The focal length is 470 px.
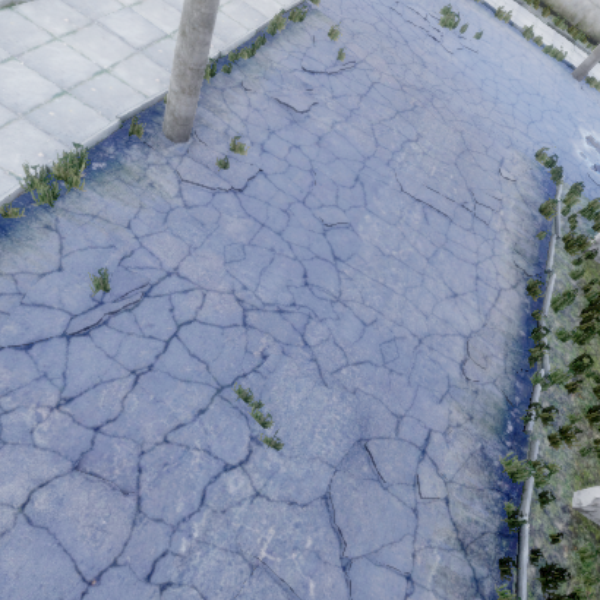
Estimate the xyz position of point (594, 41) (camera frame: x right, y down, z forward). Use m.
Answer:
(14.34, -12.54, 21.87)

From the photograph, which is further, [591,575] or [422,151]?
[422,151]

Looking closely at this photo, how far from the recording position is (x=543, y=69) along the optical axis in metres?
17.7

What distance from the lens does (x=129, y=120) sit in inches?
333

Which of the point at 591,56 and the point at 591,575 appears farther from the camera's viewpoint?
the point at 591,56

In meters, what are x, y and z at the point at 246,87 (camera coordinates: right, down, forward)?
(-1.12, -4.57, 10.11)

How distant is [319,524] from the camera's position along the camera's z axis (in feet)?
19.9

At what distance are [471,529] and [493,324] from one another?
3.93 meters

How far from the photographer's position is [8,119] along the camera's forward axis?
24.8 feet

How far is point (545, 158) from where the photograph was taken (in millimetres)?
13386

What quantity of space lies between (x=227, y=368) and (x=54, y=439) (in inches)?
87.9

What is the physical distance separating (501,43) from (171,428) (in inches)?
731

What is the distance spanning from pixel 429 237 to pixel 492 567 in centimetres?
612

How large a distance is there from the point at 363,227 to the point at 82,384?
5734 millimetres

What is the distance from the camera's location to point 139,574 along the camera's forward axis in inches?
203

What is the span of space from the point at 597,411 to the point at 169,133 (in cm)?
938

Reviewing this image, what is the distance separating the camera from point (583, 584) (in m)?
6.79

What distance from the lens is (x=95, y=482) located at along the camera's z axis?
5.47 m

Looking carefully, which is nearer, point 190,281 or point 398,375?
point 190,281

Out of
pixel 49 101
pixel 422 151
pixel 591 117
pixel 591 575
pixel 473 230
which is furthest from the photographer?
pixel 591 117

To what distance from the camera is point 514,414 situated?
8.20 metres

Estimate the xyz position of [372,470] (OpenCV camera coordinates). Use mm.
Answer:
(1062, 2455, 6712)

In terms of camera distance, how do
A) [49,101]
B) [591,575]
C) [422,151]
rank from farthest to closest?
[422,151] → [49,101] → [591,575]
